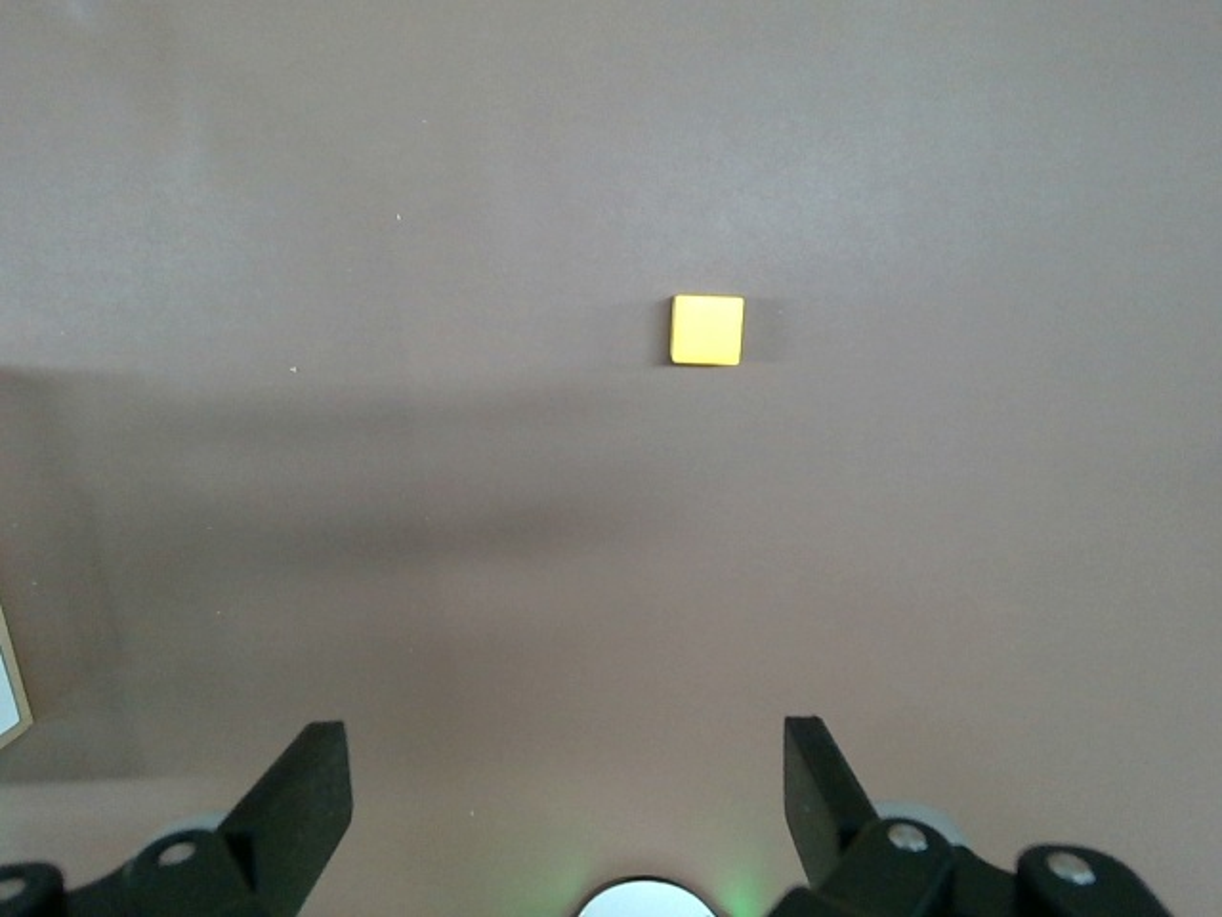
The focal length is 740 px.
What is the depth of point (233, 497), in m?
0.638
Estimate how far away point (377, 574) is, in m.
0.649
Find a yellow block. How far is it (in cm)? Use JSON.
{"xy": [707, 323], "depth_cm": 55.3}
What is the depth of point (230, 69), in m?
0.562
